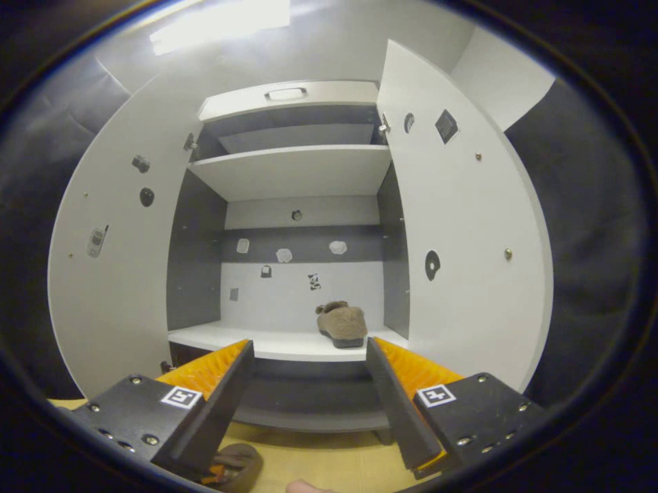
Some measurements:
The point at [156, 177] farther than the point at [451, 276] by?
9.4cm
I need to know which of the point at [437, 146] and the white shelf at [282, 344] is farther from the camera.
the white shelf at [282, 344]
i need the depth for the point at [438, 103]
18.0cm
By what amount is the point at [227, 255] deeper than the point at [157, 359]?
35.9cm
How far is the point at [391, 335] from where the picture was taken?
44.6cm
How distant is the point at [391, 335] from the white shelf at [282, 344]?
24.1cm
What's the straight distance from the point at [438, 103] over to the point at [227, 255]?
67.4cm
